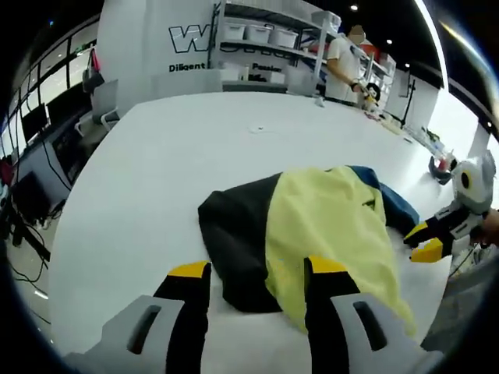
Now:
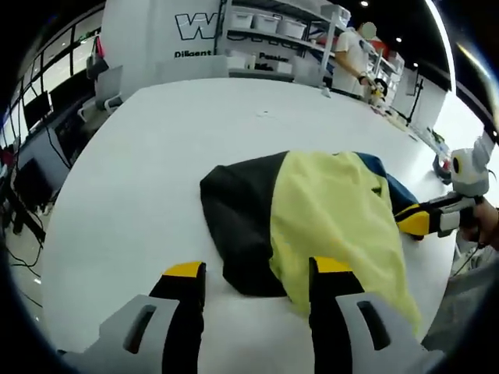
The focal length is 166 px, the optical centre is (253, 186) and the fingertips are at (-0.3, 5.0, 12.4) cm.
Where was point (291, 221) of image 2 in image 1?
[286, 243]
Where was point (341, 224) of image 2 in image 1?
[333, 244]
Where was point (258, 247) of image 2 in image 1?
[254, 270]
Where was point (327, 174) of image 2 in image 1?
[320, 191]
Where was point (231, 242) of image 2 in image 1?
[229, 265]
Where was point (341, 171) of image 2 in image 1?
[335, 187]
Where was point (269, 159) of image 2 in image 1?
[263, 182]
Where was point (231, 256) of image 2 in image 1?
[230, 278]
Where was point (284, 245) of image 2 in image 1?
[278, 264]
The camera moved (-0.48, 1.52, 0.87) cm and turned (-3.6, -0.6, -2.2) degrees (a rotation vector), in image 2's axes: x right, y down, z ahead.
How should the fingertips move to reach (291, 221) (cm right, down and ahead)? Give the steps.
Match in image 1: (286, 243)
Lens distortion: too large to triangulate
Estimated depth ≈ 15.5 cm
Right of the camera ≈ 3.7 cm
Down from the camera ≈ 3.4 cm
Offset = (right, down, depth) - fingertips = (3.7, 3.4, 15.5) - (-0.3, 5.0, 12.4) = (4.0, -1.6, 3.1) cm
Would the fingertips close on that exact spot? no
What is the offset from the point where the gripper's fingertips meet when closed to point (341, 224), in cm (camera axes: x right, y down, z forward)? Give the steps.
Match in image 1: (333, 244)
Lens distortion: too large to triangulate
Estimated depth ≈ 14.9 cm
Right of the camera ≈ 9.0 cm
Down from the camera ≈ 3.9 cm
Offset = (right, down, depth) - fingertips = (9.0, 3.9, 14.9) - (-0.3, 5.0, 12.4) = (9.3, -1.1, 2.5) cm
Would the fingertips close on that exact spot? no
